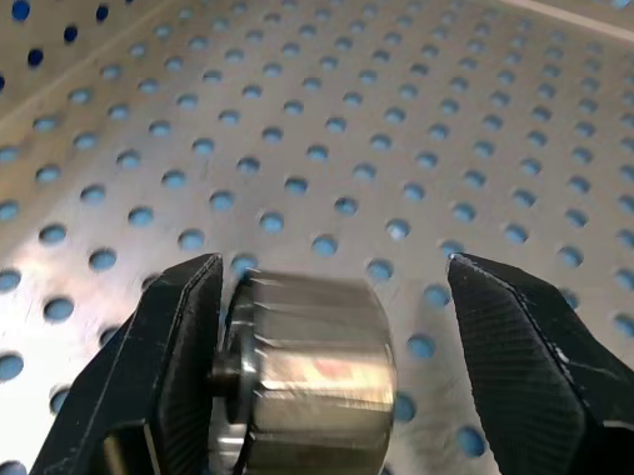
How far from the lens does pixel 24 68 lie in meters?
0.136

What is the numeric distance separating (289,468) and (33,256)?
8.0cm

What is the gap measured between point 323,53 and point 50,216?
4.43 inches

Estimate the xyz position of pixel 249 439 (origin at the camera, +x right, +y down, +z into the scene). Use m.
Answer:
(-0.010, 0.031, 0.075)

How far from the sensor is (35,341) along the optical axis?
0.102m

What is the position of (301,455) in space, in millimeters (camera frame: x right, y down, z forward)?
(-2, 34, 77)

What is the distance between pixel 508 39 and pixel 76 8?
16.6 cm

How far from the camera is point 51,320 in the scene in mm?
106

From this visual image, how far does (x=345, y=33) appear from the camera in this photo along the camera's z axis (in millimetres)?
192

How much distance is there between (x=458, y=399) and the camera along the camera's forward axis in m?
0.110

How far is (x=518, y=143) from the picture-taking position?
6.64 inches

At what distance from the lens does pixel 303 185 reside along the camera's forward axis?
0.141 metres

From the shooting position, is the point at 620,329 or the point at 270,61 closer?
the point at 620,329

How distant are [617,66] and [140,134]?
19.0 centimetres

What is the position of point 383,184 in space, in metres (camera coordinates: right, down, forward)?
(0.019, -0.016, 0.147)

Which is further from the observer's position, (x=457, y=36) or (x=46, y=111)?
(x=457, y=36)

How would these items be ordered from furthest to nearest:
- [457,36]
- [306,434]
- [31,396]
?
[457,36], [31,396], [306,434]

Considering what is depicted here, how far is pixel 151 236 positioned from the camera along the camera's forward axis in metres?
0.123

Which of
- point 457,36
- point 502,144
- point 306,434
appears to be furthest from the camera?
point 457,36

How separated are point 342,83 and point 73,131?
0.090 m

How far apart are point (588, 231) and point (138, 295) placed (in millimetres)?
127

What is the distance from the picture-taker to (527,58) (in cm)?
20.0
